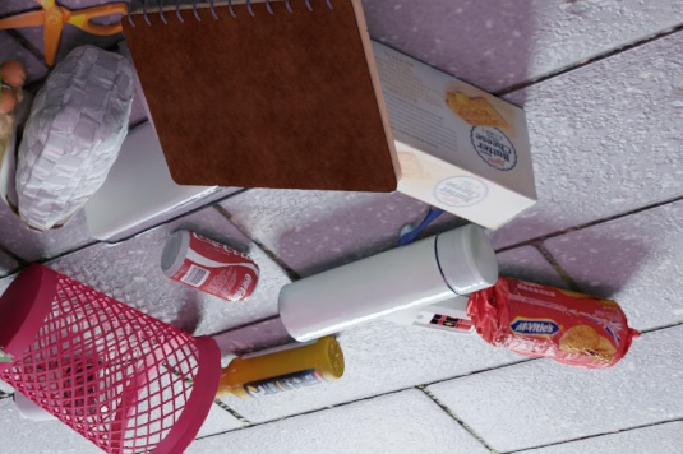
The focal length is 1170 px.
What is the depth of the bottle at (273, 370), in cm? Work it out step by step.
Opposite edges: (219, 382), (343, 355)
Actual size parallel to the image plane ≈ 15.2 cm
Size in pixels = √((343 - 219)² + (382 - 355)²) = 127 px
Depth = focal length × actual size / size in pixels = 1170 × 15.2 / 127 = 140.0 cm
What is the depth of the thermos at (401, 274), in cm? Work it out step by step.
Opposite edges: (280, 320), (494, 251)
Actual size parallel to the image plane ≈ 23.3 cm
Size in pixels = √((494 - 280)² + (320 - 251)²) = 225 px
Depth = focal length × actual size / size in pixels = 1170 × 23.3 / 225 = 121.2 cm
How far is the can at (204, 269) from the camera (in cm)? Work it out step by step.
Opposite edges: (163, 247), (255, 286)
Actual size parallel to the image plane ≈ 10.5 cm
Size in pixels = √((255 - 163)² + (286 - 247)²) = 100 px
Depth = focal length × actual size / size in pixels = 1170 × 10.5 / 100 = 122.8 cm
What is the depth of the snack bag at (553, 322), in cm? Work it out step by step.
Opposite edges: (468, 298), (638, 335)
Actual size parallel to the image plane ≈ 18.3 cm
Size in pixels = √((638 - 468)² + (335 - 298)²) = 174 px
Depth = focal length × actual size / size in pixels = 1170 × 18.3 / 174 = 123.1 cm
